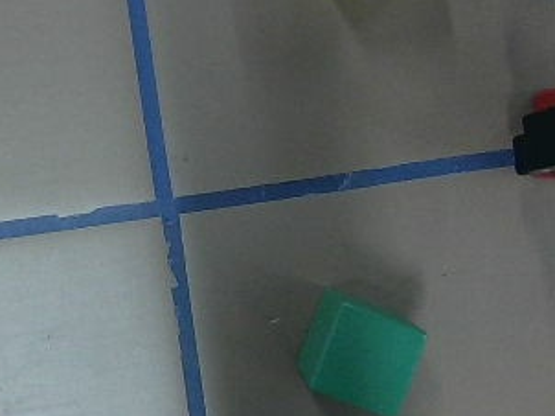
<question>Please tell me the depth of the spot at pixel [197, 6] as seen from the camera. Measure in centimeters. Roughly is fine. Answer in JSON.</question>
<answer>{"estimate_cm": 48}</answer>
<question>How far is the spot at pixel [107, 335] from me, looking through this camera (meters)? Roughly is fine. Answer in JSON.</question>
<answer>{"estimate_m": 0.49}</answer>
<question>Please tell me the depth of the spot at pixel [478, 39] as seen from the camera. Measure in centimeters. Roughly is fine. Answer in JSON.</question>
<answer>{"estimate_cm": 50}</answer>
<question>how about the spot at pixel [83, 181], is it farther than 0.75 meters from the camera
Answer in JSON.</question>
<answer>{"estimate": false}</answer>
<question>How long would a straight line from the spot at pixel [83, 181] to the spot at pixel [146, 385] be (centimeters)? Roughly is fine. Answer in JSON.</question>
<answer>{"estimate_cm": 12}</answer>
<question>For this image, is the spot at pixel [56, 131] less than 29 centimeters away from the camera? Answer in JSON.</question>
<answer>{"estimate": false}</answer>
